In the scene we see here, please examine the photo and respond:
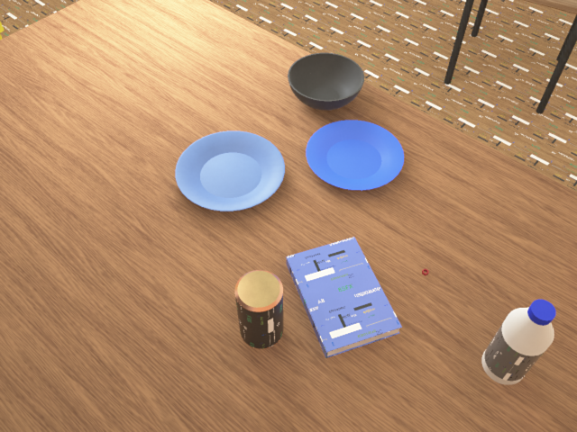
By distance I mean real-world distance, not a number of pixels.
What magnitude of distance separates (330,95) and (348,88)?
41 millimetres

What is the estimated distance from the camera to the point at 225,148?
1.095 meters

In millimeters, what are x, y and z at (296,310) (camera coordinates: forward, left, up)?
(887, -12, -147)

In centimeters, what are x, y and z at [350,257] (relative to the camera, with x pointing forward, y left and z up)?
(92.2, -10.0, -6.8)

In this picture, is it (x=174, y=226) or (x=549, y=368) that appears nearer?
(x=549, y=368)

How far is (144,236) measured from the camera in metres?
0.974

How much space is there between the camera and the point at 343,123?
1126 mm

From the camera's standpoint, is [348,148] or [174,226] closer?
[174,226]

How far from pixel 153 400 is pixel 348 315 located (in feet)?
1.006

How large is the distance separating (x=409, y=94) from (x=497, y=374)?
168.1 centimetres

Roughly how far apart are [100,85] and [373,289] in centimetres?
74.9

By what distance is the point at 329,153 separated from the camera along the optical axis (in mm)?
1093

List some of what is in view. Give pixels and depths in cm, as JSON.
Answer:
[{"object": "bowl", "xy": [325, 80], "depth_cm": 122.3}, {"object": "plate", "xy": [230, 170], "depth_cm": 106.5}]

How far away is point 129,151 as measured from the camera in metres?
1.100

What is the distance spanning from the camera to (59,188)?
1040mm

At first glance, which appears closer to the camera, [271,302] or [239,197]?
[271,302]

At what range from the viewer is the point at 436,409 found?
79.1 centimetres

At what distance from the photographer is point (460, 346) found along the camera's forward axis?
0.850 metres
